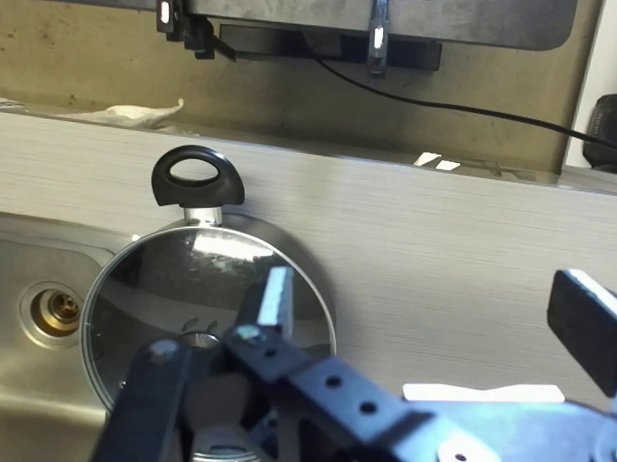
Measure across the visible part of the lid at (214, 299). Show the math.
Physical size ≈ 22.4 cm
Edge pixels: (81, 332), (307, 277)
Apparent size = √((307 - 81)² + (332 - 277)²) = 233 px
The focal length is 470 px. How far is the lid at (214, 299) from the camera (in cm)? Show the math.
Distance from the camera = focal length · physical size / apparent size = 470 · 22.4 / 233 = 45.2 cm
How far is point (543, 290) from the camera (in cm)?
52.6
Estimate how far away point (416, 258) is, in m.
0.526
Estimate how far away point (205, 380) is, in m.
0.108
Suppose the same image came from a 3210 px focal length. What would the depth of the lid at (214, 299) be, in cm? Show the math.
Distance from the camera = focal length · physical size / apparent size = 3210 · 22.4 / 233 = 308.6 cm
